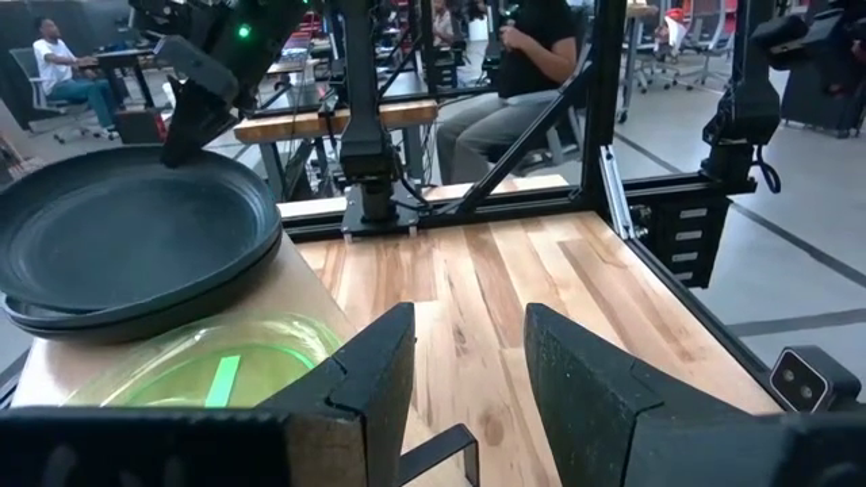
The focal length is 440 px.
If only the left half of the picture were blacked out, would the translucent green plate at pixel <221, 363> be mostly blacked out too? yes
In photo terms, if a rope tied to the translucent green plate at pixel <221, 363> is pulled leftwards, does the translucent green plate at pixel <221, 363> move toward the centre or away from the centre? away from the centre
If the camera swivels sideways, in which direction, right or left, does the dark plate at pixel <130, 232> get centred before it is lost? left
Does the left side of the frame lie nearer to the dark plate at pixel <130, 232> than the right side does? yes
